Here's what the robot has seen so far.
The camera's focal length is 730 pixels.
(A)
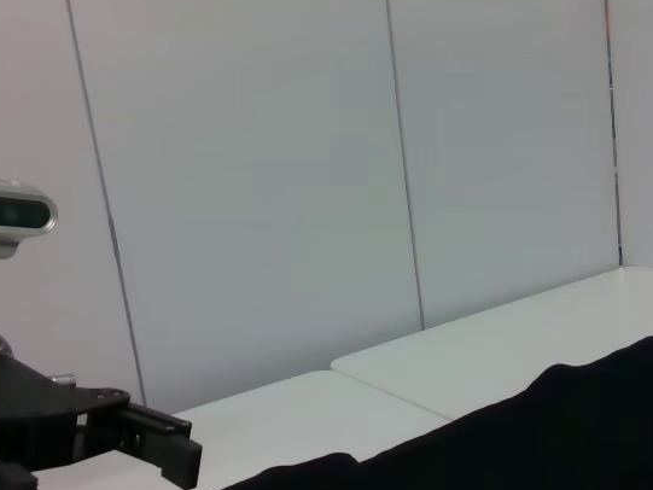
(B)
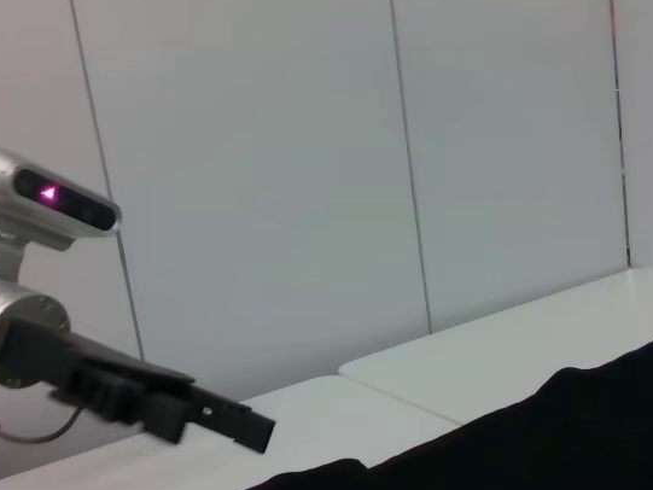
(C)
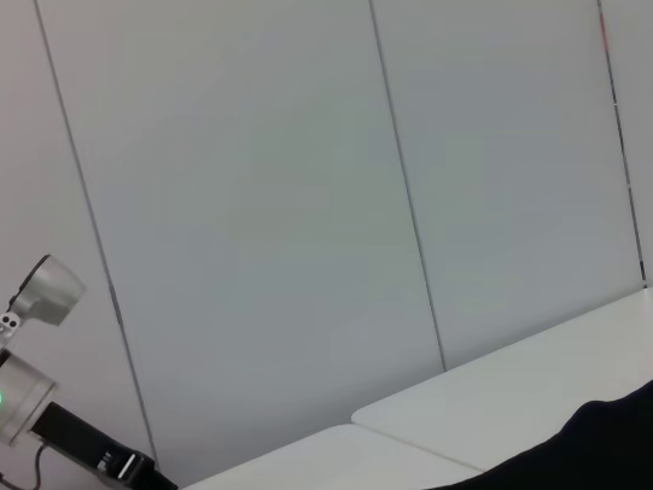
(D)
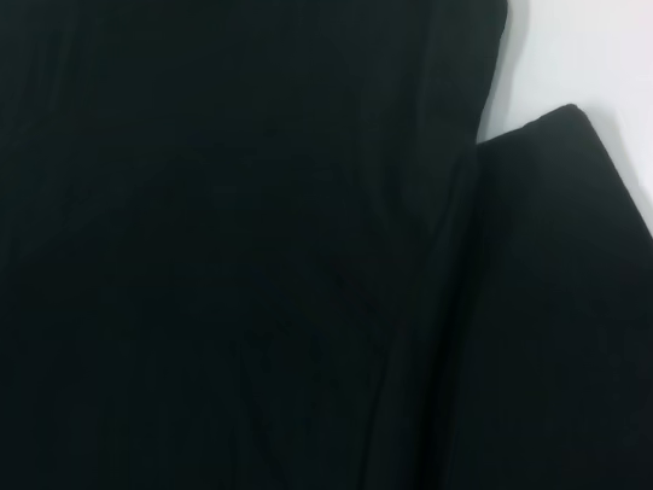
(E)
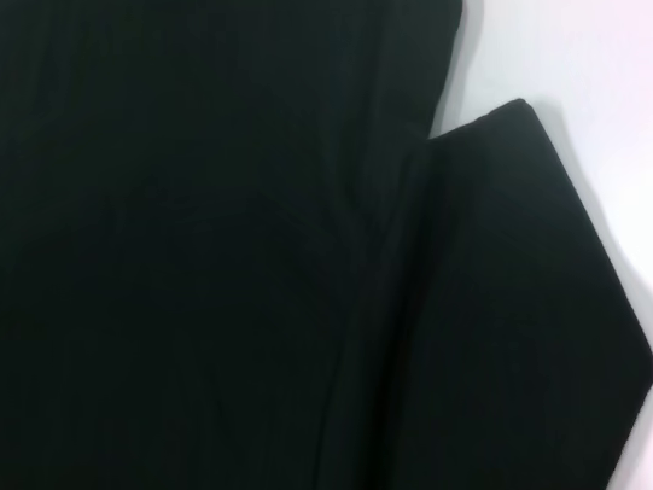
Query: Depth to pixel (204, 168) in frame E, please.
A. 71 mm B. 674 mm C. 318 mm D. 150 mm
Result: C.
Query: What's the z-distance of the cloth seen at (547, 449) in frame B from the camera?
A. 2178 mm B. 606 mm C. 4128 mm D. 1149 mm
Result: B.
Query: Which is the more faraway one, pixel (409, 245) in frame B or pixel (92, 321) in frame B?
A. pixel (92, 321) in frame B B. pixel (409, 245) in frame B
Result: B.
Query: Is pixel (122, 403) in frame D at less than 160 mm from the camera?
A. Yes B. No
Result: B.
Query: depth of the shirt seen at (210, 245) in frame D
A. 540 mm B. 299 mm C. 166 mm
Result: B.
